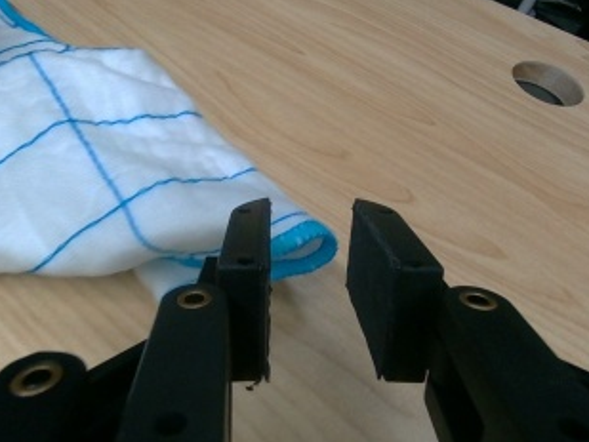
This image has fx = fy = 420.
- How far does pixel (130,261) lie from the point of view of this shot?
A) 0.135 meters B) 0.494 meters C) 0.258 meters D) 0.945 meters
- A
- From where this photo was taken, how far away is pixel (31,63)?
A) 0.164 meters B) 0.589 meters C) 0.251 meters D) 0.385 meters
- A
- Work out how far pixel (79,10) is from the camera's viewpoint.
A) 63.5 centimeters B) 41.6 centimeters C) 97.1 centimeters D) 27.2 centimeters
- D
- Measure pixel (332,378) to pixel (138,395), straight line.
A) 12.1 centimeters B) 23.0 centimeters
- A
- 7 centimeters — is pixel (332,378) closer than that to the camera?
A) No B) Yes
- A
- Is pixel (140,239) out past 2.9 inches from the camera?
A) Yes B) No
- A
